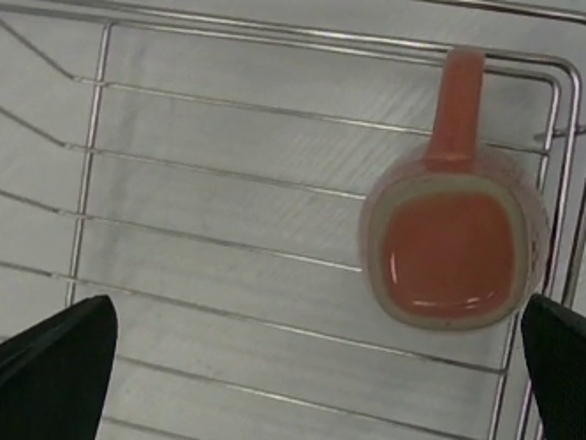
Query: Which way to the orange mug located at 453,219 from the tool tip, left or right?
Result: I'm going with right.
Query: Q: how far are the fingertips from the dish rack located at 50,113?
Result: 0.236 m away.
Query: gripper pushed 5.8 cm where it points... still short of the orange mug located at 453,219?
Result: Nope
